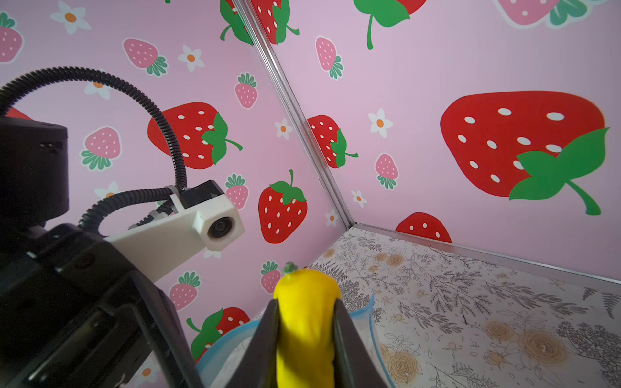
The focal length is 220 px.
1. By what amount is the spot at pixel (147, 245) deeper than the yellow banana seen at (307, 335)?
Roughly 2.5 inches.
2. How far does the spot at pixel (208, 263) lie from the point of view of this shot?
Roughly 23.9 inches.
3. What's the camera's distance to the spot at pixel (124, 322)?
Roughly 4.5 inches.
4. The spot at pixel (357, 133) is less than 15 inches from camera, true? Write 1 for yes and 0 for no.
0
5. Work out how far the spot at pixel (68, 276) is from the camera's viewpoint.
Roughly 4.0 inches.
